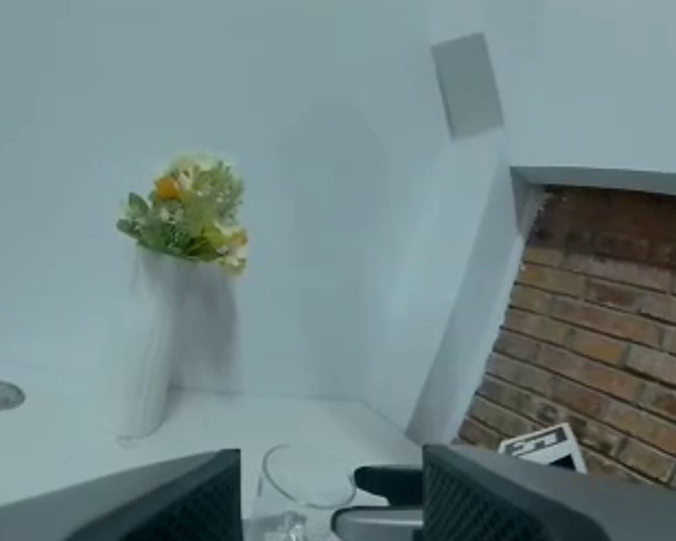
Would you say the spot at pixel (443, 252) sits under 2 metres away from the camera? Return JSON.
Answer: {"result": true}
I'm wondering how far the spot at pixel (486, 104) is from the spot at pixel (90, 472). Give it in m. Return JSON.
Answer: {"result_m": 0.955}
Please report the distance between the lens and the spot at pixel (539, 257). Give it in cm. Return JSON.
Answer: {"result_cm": 75.4}
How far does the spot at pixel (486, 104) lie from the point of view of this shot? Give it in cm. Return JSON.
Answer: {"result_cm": 69.5}
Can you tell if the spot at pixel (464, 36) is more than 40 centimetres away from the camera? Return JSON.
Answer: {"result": true}
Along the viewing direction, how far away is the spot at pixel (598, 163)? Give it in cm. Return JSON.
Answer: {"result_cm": 56.1}
